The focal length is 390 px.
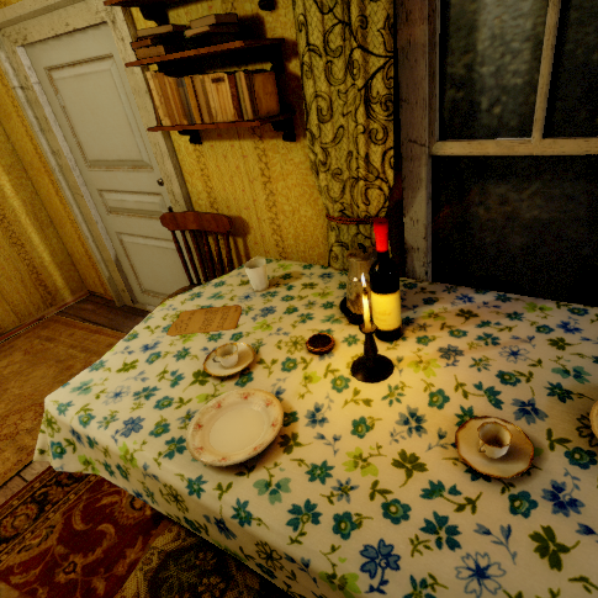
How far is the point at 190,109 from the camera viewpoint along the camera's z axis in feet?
6.56

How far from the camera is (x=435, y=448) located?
1.06m

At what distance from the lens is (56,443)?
61.8 inches

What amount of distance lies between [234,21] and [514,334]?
5.79 ft

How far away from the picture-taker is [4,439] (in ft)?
8.94

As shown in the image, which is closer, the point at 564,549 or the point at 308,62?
the point at 564,549

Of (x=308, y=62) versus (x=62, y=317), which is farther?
(x=62, y=317)

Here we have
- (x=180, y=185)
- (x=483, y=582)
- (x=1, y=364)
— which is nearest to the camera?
(x=483, y=582)

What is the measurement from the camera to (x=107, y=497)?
7.19 ft

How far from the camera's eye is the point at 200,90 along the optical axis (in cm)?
191

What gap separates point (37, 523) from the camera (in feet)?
7.04

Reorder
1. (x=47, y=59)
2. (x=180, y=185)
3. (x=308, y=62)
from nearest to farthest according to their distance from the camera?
(x=308, y=62) < (x=180, y=185) < (x=47, y=59)

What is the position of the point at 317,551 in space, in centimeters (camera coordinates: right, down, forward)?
(5, 58, 91)

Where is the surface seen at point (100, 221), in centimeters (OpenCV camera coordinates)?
(-170, -68, 362)

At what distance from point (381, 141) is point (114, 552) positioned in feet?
7.23

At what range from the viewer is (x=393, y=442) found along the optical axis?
3.63 ft

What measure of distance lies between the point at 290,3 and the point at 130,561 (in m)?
2.56

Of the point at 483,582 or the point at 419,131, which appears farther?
the point at 419,131

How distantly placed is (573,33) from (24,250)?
4.37 metres

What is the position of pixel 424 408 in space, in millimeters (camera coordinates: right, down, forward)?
(393, 339, 1187)

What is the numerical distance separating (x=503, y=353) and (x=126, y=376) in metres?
1.42

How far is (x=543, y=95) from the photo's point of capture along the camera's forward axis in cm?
135

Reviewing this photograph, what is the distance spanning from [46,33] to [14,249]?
1.95m
